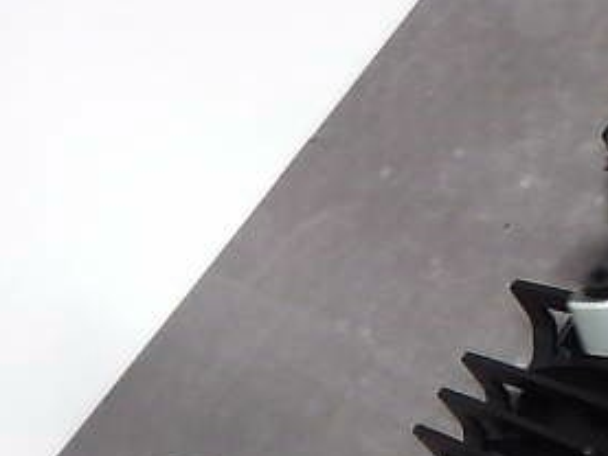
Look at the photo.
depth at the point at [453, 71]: 33 in
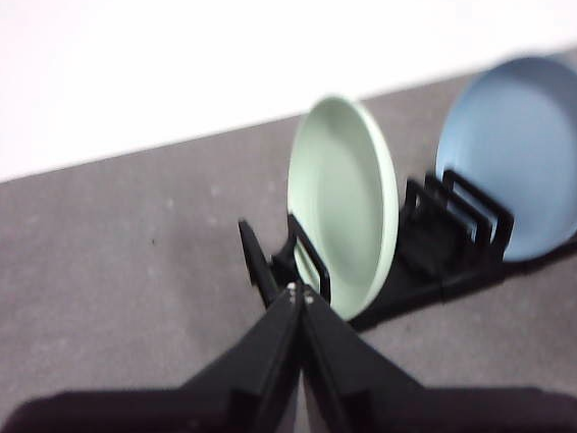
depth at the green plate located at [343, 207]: 17 in
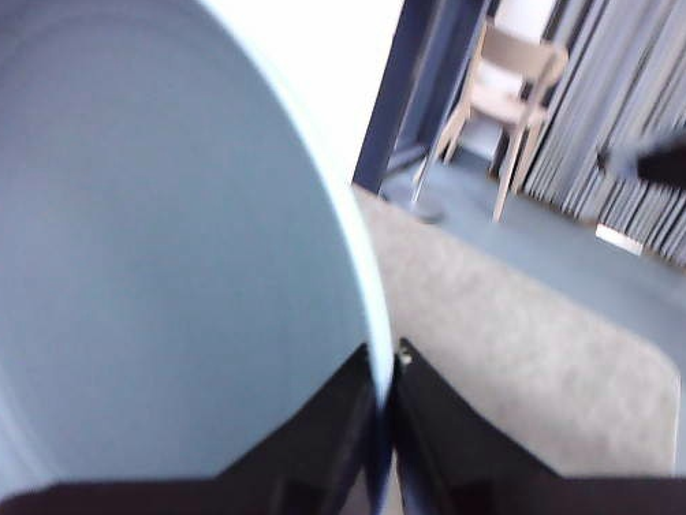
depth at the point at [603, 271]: 103 in
